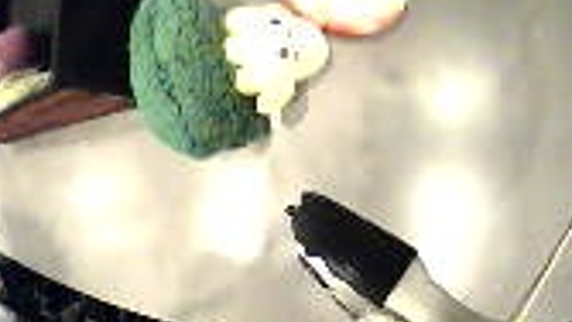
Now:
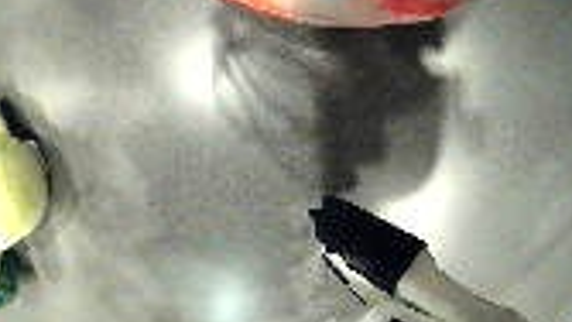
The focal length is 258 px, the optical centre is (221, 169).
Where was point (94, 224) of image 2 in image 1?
[343, 77]
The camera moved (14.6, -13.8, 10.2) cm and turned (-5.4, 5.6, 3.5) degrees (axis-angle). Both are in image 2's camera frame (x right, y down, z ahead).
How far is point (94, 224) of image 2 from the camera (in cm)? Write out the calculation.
Match in image 1: (343, 77)
Lens distortion: too large to triangulate
Estimated depth ≈ 11.5 cm
